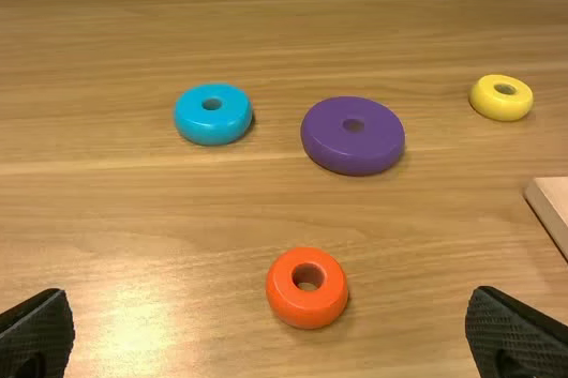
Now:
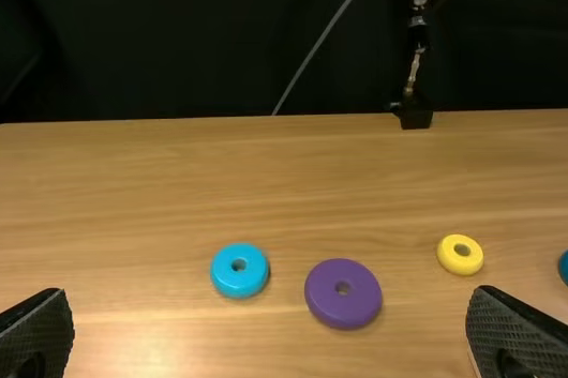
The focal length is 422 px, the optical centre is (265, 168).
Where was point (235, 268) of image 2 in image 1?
[207, 107]
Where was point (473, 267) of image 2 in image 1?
[520, 108]
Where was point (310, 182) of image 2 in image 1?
[304, 37]
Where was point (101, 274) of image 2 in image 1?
[29, 124]
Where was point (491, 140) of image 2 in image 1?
[520, 3]
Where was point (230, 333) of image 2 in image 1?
[201, 182]
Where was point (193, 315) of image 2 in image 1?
[150, 163]
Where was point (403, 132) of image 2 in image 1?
out of view
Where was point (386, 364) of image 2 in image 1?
[416, 212]
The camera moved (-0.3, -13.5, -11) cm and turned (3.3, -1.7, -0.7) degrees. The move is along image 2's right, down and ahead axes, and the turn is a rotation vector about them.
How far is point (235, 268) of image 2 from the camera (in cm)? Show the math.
Same point in image 1: (207, 107)
Lens distortion: small
Without the rotation = (207, 107) rotated by (-3.3, 1.7, 0.7) degrees = (221, 131)
Parallax in y = 131 - 268 = -137 px
Pixels from centre = 131 - 168 = -37 px
Depth = (focal length × move down - pixels from centre × move ahead) / parallax = (422 × (-13.5) - (-37) × (-11)) / (-137) = (-5697 - 407) / (-137) = -6104 / (-137) = 44.6 cm
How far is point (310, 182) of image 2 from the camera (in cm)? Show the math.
Same point in image 1: (304, 37)
Lens distortion: small
Without the rotation = (304, 37) rotated by (-3.3, 1.7, 0.7) degrees = (317, 63)
Parallax in y = 63 - 182 = -119 px
Pixels from centre = 63 - 168 = -105 px
Depth = (focal length × move down - pixels from centre × move ahead) / parallax = (422 × (-13.5) - (-105) × (-11)) / (-119) = (-5697 - 1155) / (-119) = -6852 / (-119) = 57.6 cm
